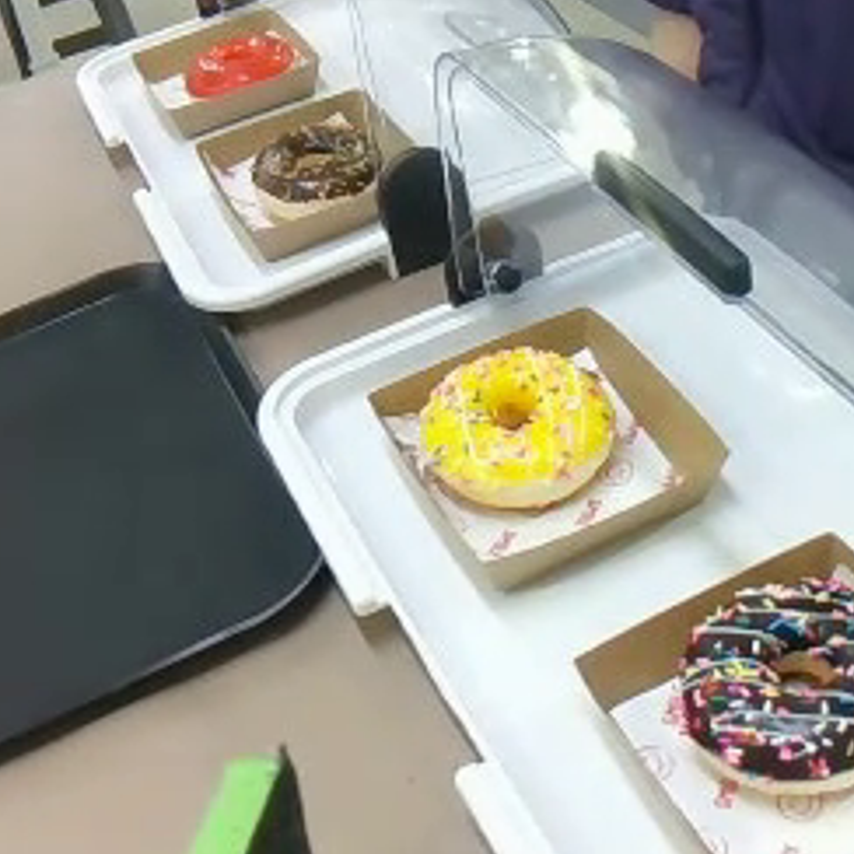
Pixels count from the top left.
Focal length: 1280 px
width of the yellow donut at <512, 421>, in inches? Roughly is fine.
3 inches, roughly.

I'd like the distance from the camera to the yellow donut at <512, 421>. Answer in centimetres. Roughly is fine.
It's roughly 60 centimetres from the lens.

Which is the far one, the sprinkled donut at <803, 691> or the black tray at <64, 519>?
The black tray is deeper.

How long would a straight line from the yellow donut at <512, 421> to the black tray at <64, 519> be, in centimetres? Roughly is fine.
Roughly 24 centimetres.

